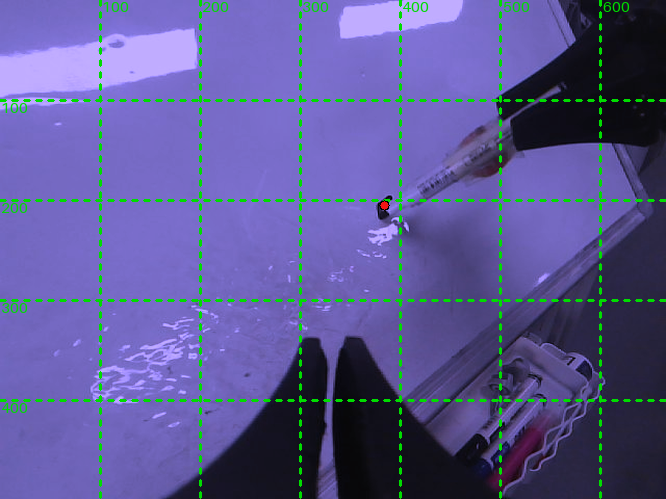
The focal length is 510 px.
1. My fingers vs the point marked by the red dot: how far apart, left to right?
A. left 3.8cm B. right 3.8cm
B.
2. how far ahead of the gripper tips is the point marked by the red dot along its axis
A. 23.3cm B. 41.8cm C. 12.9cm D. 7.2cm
A.
